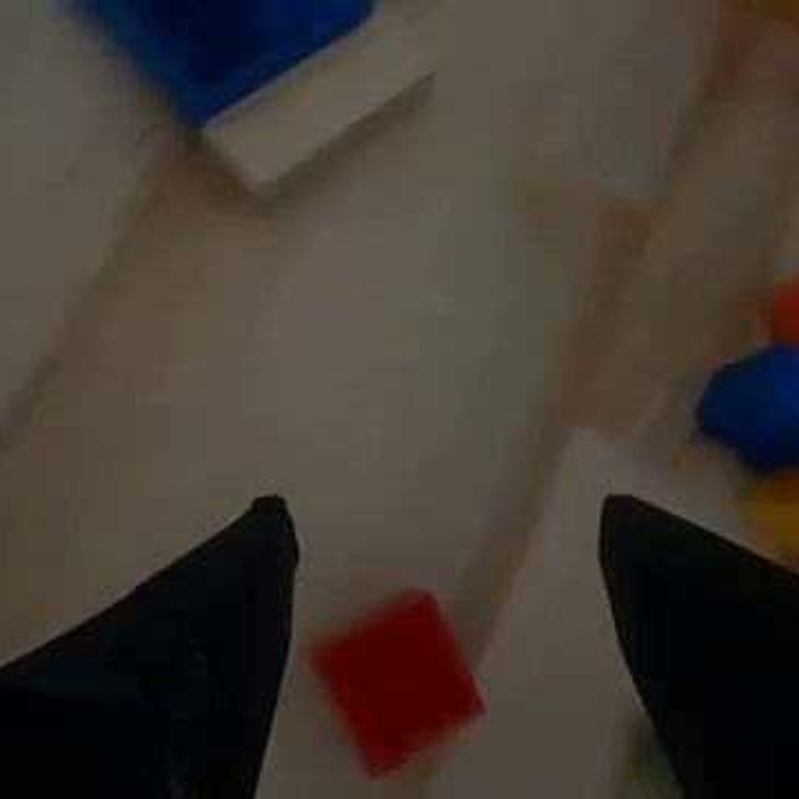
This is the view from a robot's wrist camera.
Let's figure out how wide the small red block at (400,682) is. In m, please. Roughly 0.031 metres
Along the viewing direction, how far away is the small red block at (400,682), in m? Roughly 0.170 metres
